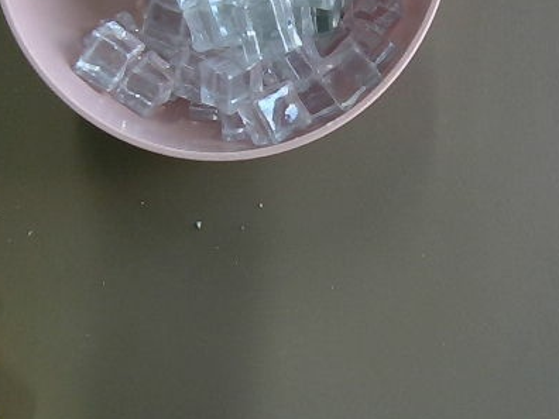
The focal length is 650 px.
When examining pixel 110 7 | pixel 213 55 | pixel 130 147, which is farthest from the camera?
pixel 130 147

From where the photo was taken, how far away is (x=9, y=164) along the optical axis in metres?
0.396

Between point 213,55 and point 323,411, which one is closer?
point 213,55

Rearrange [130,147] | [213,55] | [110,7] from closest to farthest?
[213,55], [110,7], [130,147]

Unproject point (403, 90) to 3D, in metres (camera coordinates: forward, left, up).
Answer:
(0.364, -0.070, 0.067)

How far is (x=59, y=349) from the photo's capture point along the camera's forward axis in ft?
1.287

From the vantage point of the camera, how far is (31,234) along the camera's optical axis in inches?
15.52

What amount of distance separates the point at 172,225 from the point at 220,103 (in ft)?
0.336

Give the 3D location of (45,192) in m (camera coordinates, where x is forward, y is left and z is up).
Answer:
(0.393, 0.134, 0.010)

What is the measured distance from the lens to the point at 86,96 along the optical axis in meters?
0.303

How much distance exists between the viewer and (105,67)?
317 millimetres

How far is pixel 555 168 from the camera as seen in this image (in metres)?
0.352

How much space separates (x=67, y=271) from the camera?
1.284 feet

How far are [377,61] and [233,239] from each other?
0.465ft

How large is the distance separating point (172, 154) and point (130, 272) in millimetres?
125

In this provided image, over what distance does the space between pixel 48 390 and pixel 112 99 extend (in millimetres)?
181

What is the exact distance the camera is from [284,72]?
29.4 centimetres

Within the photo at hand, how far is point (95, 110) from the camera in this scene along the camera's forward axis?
296 millimetres

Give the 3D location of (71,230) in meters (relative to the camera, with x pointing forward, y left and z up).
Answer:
(0.391, 0.119, -0.012)

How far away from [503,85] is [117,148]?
0.731ft

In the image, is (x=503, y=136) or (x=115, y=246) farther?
(x=115, y=246)

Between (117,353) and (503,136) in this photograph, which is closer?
(503,136)
